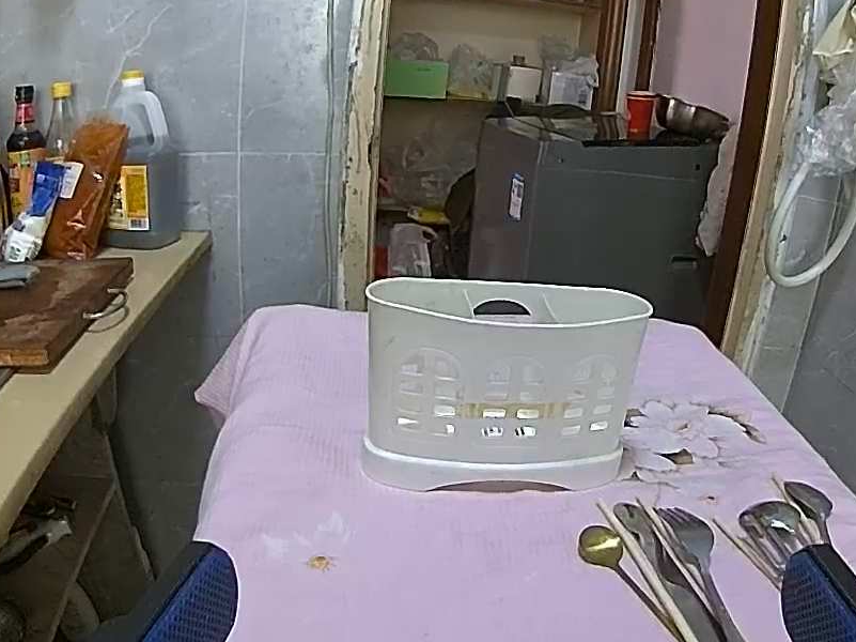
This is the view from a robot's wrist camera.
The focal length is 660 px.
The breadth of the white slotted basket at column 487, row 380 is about 176 millimeters.
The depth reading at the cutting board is 504 millimeters.
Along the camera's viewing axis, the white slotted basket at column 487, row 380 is 408 millimeters out.
